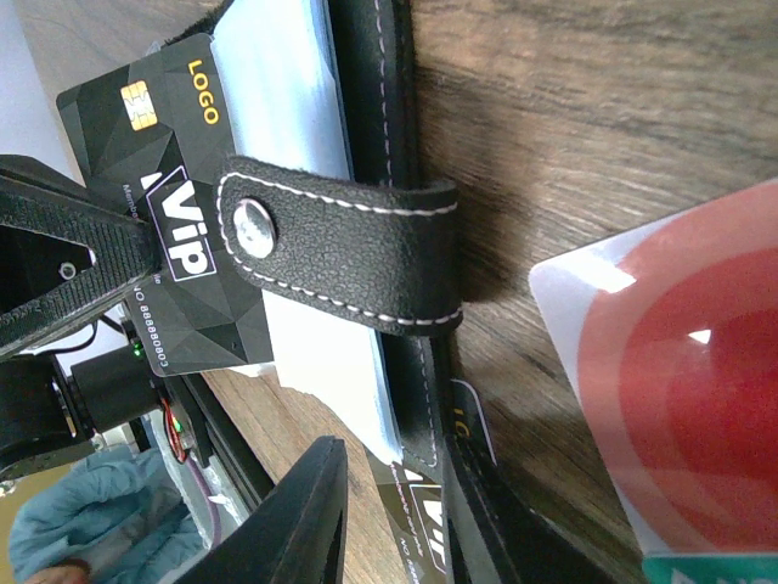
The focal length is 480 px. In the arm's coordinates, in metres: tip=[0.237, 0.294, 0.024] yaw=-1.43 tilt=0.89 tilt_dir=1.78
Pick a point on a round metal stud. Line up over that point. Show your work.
Round metal stud: at (255, 228)
Spot straight below the gripper: (420, 447)
Offset right in the image: about -0.018 m
Offset up in the image: about 0.048 m
Image right, in the arm's axes = (cos(yaw), sin(yaw)) = (cos(-1.43), sin(-1.43)) = (0.140, -0.990)
Image up, in the arm's axes = (-sin(yaw), cos(yaw)) = (0.990, 0.140)
Move = offset right * image right + offset up * image up = -0.018 * (0.140, -0.990) + 0.048 * (0.990, 0.140) = (0.045, 0.025) m
New position = tip + move = (0.237, 0.294) + (0.045, 0.025) = (0.282, 0.319) m
Distance to move = sqrt(0.045^2 + 0.025^2) = 0.051 m
Lined up to begin with (within 0.02 m)? 0.051 >= 0.02, so no
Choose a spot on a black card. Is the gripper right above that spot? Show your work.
Black card: at (147, 127)
Spot straight below the gripper: (420, 447)
Offset right in the image: about -0.088 m
Offset up in the image: about 0.055 m
Image right, in the arm's axes = (cos(yaw), sin(yaw)) = (cos(-1.43), sin(-1.43)) = (0.140, -0.990)
Image up, in the arm's axes = (-sin(yaw), cos(yaw)) = (0.990, 0.140)
Move = offset right * image right + offset up * image up = -0.088 * (0.140, -0.990) + 0.055 * (0.990, 0.140) = (0.042, 0.095) m
New position = tip + move = (0.237, 0.294) + (0.042, 0.095) = (0.279, 0.389) m
Distance to move = sqrt(0.042^2 + 0.095^2) = 0.104 m
Lined up (within 0.02 m)? 0.104 >= 0.02, so no
